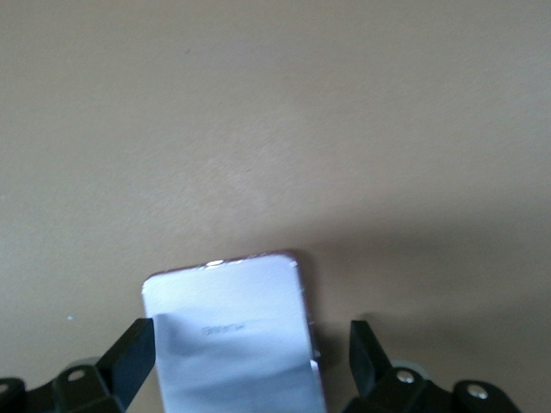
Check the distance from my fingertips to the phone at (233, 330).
The Euclidean distance from the gripper fingertips to the phone at (233, 330) is 16 mm.
